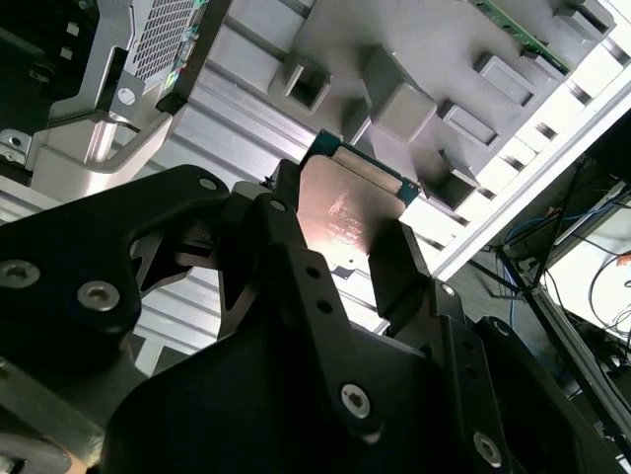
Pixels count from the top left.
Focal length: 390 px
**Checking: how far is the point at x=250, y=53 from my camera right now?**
0.337 m

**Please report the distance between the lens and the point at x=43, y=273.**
0.062 m

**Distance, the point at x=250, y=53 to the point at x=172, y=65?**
0.074 m

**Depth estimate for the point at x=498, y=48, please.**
0.326 m

